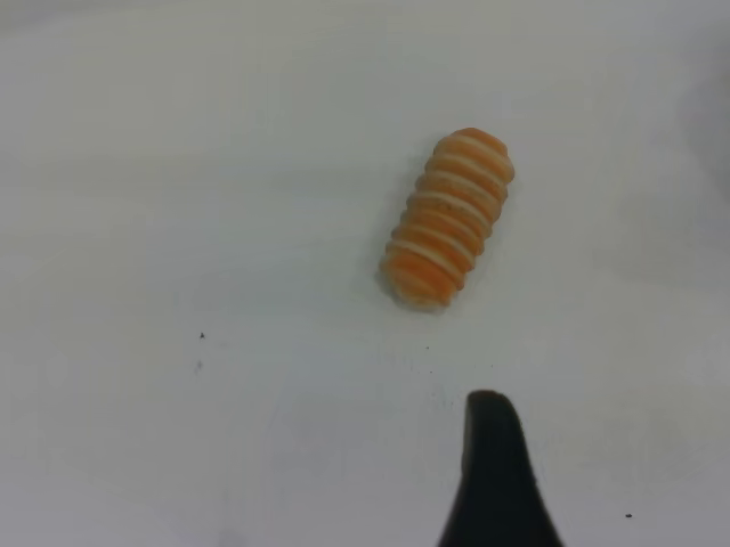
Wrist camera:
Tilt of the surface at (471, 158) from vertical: 79 degrees
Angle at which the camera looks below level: 64 degrees
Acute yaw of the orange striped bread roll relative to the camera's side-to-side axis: 65 degrees
